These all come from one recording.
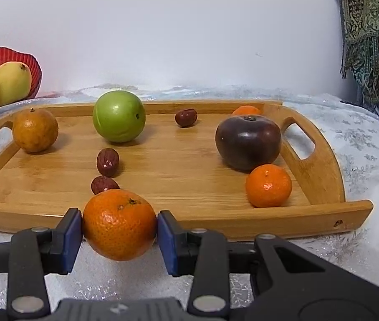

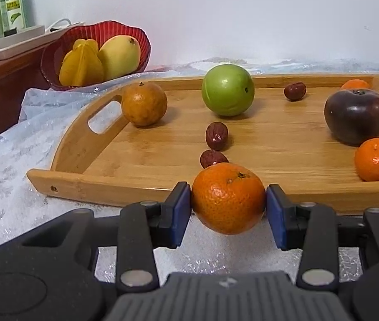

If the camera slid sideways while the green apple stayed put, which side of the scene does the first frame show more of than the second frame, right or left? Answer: Right.
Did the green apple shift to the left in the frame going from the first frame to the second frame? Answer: No.
